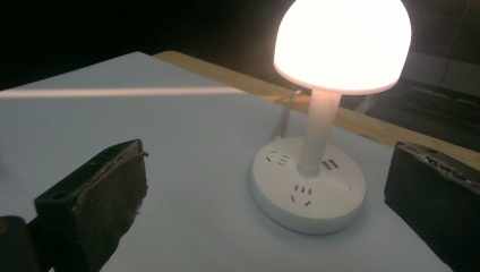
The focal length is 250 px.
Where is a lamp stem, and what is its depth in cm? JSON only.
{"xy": [325, 99], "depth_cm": 19.4}
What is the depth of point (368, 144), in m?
0.34
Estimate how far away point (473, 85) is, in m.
1.47
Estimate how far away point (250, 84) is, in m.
0.52
